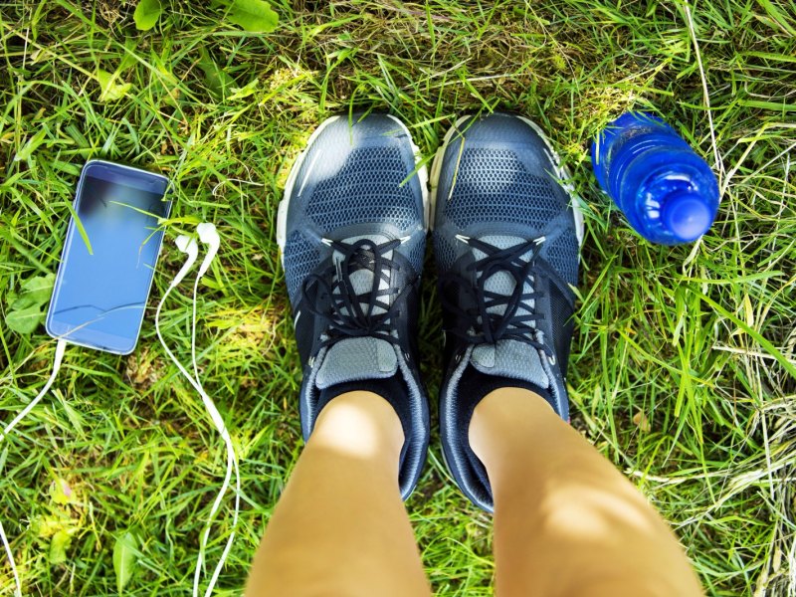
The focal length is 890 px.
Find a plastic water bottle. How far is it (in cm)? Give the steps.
Location: (656, 179)
Edges: (609, 124), (702, 234)
Apparent span = √((702 − 609)² + (234 − 124)²) = 144 px
Actual span ≈ 8.6 cm
Depth = focal length × actual span / apparent span = 890 × 8.6 / 144 = 53.2 cm
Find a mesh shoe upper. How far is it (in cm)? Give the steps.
Location: (500, 272)
Edges: (489, 507), (506, 116)
Apparent span = √((506 − 489)² + (507 − 116)²) = 391 px
Actual span ≈ 27.3 cm
Depth = focal length × actual span / apparent span = 890 × 27.3 / 391 = 62.1 cm
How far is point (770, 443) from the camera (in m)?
0.620
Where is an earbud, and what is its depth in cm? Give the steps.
Location: (211, 244)
Edges: (203, 275), (209, 222)
Apparent span = √((209 − 203)² + (275 − 222)²) = 53 px
Actual span ≈ 3.7 cm
Depth = focal length × actual span / apparent span = 890 × 3.7 / 53 = 62.1 cm
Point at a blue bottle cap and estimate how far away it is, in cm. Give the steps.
Location: (687, 216)
Edges: (667, 197), (703, 233)
Apparent span = √((703 − 667)² + (233 − 197)²) = 51 px
Actual span ≈ 2.9 cm
Depth = focal length × actual span / apparent span = 890 × 2.9 / 51 = 50.6 cm
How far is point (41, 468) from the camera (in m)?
0.644
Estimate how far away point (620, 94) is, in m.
0.598
